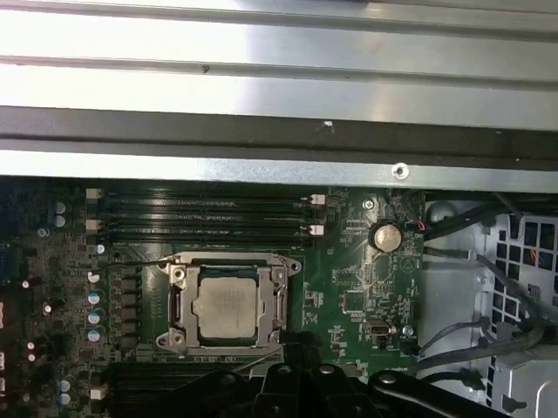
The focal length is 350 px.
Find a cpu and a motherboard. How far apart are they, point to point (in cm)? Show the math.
Cpu: pixel (227, 303), depth: about 24.5 cm
Motherboard: pixel (350, 279), depth: about 25.8 cm
Offset across the image: about 9.0 cm
Depth offset = 25.8 - 24.5 = 1.3 cm
Straight-line distance = sqrt(offset across the image^2 + depth offset^2) = sqrt(9.0^2 + 1.3^2) = 9.1 cm
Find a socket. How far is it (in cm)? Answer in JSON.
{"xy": [179, 300], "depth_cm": 24.5}
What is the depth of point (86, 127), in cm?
9.4
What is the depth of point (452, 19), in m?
0.273
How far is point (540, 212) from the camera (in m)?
0.241
